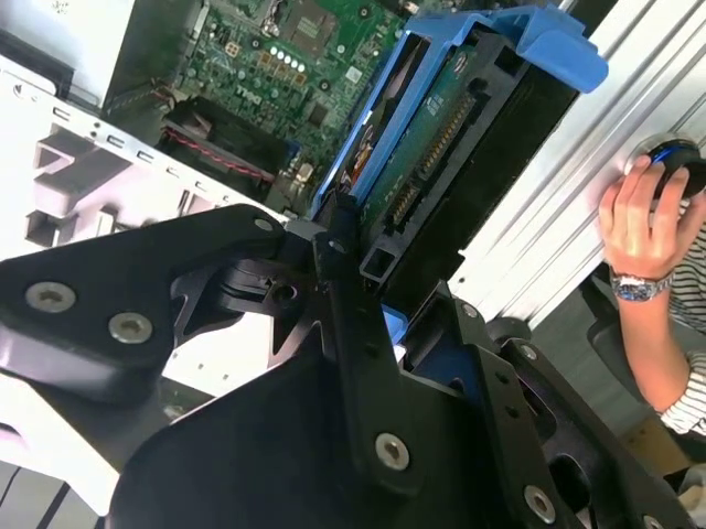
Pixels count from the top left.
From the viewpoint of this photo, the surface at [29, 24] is 28.2 centimetres away.
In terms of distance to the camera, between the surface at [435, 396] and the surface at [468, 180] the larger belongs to the surface at [468, 180].
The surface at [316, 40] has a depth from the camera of 41.2 centimetres.
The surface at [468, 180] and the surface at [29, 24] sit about 32.3 centimetres from each other.
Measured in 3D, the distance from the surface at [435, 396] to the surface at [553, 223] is 50.7 centimetres.
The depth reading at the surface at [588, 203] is 51.9 centimetres.
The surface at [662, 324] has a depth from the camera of 57.3 centimetres.
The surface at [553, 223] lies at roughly 53.3 centimetres from the camera.
